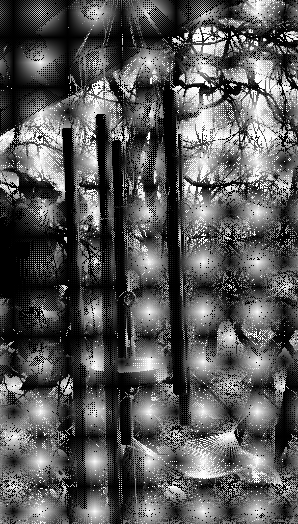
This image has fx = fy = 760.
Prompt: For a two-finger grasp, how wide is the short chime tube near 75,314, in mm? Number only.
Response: 16

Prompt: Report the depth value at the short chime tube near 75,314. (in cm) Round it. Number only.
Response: 111

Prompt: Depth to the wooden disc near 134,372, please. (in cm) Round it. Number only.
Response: 112

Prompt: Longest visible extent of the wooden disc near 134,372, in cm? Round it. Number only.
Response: 11

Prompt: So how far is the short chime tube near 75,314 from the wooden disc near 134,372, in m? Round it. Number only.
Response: 0.12

